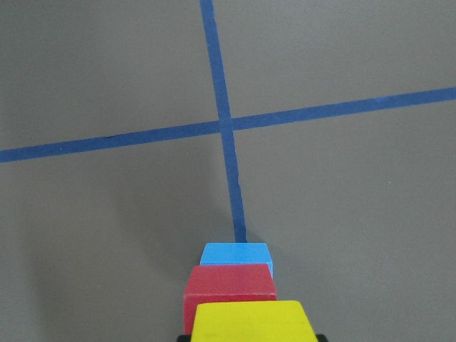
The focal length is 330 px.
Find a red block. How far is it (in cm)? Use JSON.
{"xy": [214, 283], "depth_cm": 19.3}
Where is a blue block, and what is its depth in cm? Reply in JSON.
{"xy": [217, 253], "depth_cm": 24.7}
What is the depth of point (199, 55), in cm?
26.6
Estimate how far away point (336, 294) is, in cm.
27.7
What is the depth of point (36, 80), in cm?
26.9
